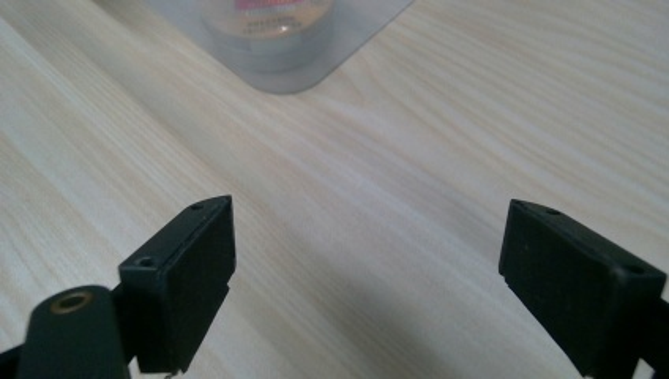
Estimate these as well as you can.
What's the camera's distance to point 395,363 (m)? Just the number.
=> 0.134
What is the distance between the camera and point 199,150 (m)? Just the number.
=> 0.169
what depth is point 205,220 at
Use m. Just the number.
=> 0.081
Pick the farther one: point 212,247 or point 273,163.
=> point 273,163
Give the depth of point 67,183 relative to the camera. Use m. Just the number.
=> 0.161
